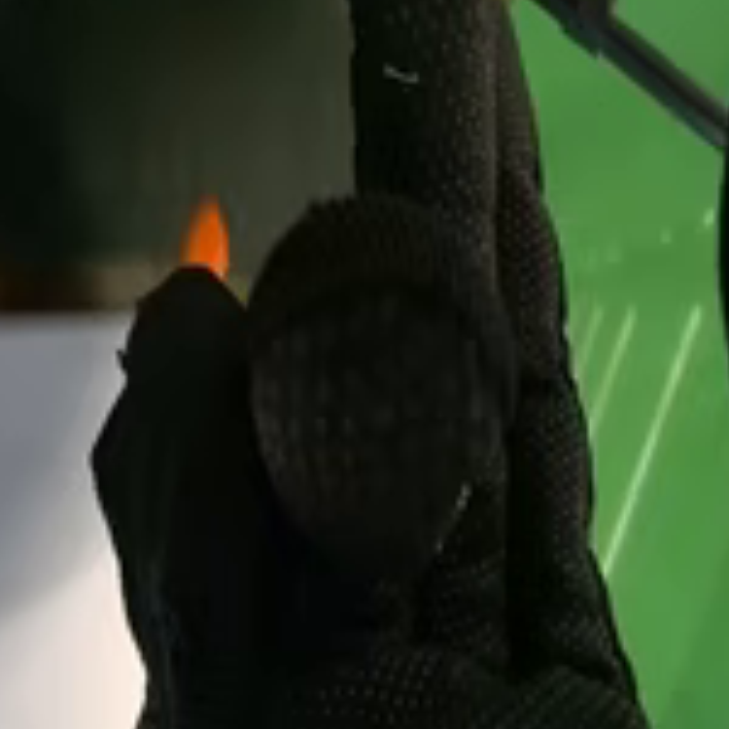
- Camera-to-point at x=609, y=459 range?
1: 233.6 centimetres 2: 462.5 centimetres 3: 118.0 centimetres 4: 59.6 centimetres
- 3
- How far is the point at x=595, y=172 from me, looking through this camera?
1: 79.2 centimetres 2: 117.7 centimetres
- 2
- Please tell me the depth of the point at x=716, y=347 as seen from the camera.
1: 165.0 centimetres 2: 113.8 centimetres
- 2
- closer to camera: the point at x=211, y=187 or the point at x=707, y=575?
1: the point at x=707, y=575 2: the point at x=211, y=187
- 2
